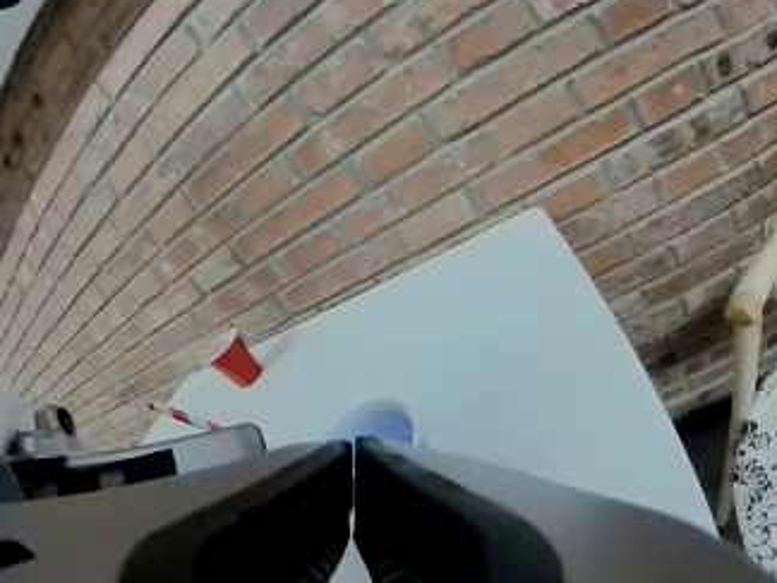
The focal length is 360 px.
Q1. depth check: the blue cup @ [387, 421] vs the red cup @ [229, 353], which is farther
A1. red cup

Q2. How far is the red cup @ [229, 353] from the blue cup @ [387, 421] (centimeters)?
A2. 38.2

